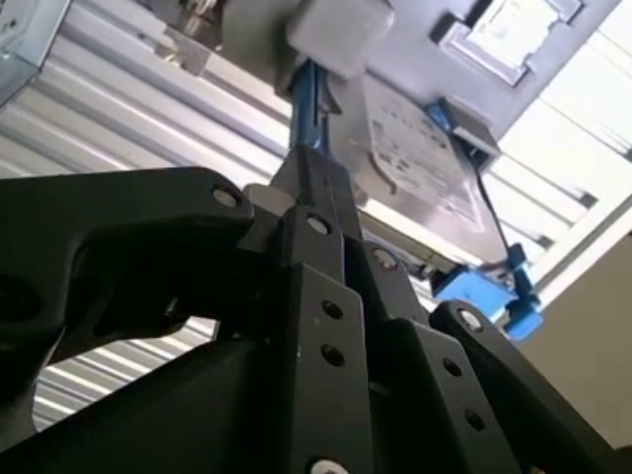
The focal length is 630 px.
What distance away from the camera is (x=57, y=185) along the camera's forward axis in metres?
0.089

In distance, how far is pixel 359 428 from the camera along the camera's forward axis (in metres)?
0.073

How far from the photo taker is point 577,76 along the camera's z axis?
1.199 feet

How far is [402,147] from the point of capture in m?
0.292

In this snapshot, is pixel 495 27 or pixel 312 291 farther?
pixel 495 27

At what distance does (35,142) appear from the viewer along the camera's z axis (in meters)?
0.380

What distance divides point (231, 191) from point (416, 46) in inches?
10.24

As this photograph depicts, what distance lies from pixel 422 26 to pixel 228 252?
10.55 inches

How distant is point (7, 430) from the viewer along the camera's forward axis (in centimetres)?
6.7

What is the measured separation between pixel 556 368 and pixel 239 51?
157.9cm

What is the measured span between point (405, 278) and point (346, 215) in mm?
19

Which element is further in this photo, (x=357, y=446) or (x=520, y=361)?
(x=520, y=361)

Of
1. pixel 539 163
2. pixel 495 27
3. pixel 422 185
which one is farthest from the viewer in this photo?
pixel 539 163

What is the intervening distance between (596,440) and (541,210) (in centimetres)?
34.3

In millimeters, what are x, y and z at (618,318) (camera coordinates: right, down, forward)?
(758, 203, 1604)

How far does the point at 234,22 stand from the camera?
33.7 cm

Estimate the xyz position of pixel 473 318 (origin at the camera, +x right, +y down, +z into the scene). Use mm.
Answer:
(30, 15, 121)

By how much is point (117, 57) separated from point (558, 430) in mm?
324

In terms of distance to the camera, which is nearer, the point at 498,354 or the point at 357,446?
the point at 357,446

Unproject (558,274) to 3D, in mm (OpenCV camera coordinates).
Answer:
(171, 26, 449)

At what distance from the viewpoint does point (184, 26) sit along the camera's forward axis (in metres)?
0.235

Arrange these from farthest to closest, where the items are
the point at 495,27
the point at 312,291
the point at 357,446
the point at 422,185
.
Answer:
the point at 495,27 > the point at 422,185 > the point at 312,291 > the point at 357,446

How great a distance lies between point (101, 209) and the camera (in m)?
0.090
